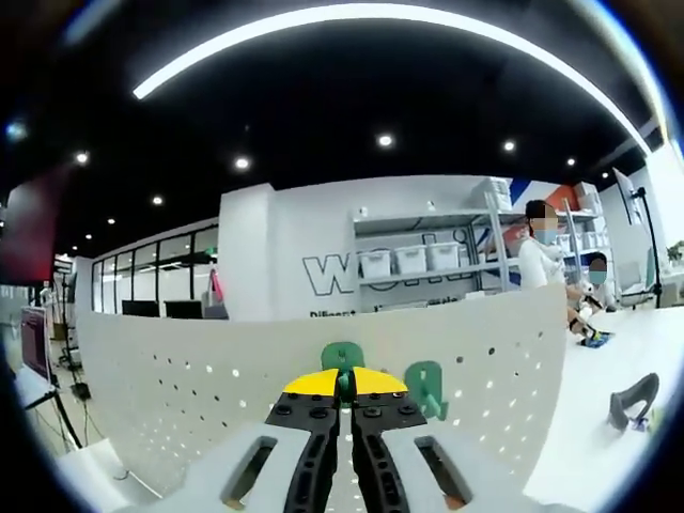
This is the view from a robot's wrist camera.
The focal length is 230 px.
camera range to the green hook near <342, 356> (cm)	12.7
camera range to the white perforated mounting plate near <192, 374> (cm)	13.8
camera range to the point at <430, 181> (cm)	271.7
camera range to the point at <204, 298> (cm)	225.9
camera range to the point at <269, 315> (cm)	231.0
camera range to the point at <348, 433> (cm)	12.5
